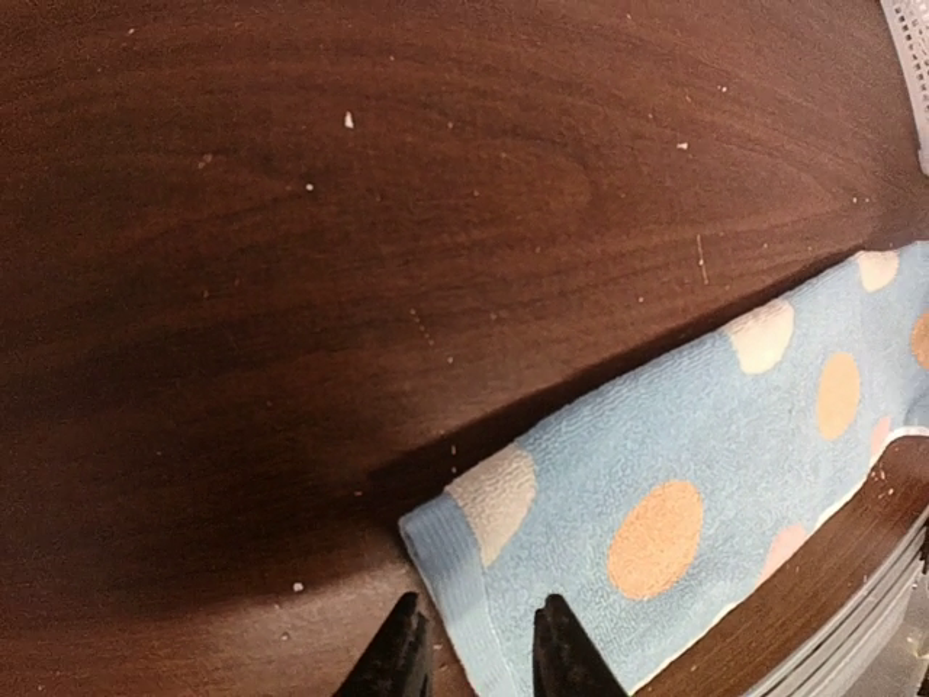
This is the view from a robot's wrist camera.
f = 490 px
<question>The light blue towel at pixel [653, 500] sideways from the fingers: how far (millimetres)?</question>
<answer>right 59 mm</answer>
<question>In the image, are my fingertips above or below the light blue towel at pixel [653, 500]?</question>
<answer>below</answer>
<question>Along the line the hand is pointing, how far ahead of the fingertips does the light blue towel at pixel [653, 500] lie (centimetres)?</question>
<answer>5.9 cm</answer>
